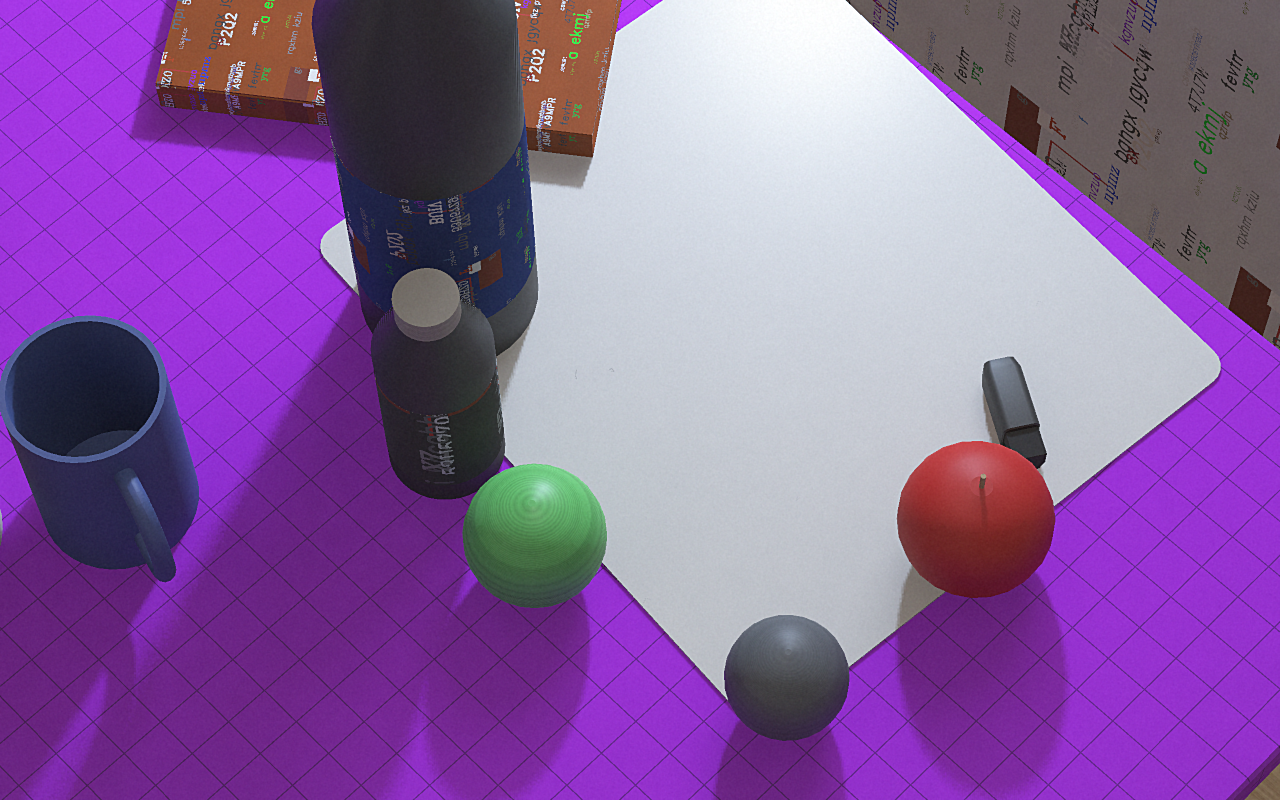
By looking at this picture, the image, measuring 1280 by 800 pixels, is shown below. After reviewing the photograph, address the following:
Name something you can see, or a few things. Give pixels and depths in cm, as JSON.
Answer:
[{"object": "ball", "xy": [534, 535], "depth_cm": 145.0}, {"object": "mug", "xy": [93, 411], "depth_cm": 152.7}]

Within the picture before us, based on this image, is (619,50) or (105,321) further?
(619,50)

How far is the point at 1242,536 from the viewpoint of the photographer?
1517 millimetres

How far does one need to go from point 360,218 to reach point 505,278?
83 mm

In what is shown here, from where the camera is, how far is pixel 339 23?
135.6cm

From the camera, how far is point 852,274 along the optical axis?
158.6 cm

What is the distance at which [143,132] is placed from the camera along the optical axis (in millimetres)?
1633

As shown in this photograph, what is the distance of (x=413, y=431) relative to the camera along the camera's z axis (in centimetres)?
147.3

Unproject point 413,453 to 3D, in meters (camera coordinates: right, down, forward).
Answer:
(-0.105, 0.025, 1.494)

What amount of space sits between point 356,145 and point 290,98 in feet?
0.724

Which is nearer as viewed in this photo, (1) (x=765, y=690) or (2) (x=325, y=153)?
(1) (x=765, y=690)

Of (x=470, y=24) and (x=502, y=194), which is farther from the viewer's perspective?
(x=502, y=194)

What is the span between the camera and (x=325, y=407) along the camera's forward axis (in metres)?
1.557

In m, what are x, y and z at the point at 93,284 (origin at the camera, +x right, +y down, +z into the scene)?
(-0.270, -0.057, 1.591)

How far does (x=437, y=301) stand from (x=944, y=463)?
24.5cm

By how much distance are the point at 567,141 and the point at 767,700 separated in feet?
1.095

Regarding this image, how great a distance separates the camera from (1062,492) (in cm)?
152.8

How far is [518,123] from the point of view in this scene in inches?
56.29
